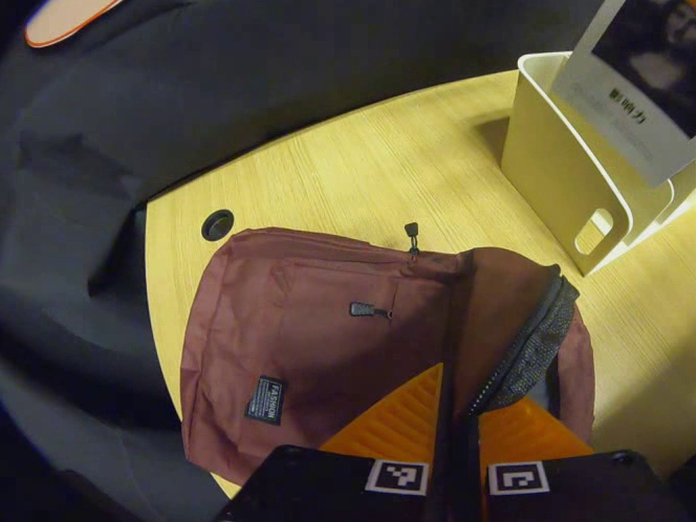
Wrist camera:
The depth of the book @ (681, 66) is 4.5 inches.
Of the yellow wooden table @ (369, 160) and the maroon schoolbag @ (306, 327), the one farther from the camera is the yellow wooden table.
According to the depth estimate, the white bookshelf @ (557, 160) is 11.6 inches from the camera.
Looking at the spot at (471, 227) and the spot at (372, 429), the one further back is the spot at (471, 227).
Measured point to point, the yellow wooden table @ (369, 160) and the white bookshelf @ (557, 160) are 10.7 inches apart.
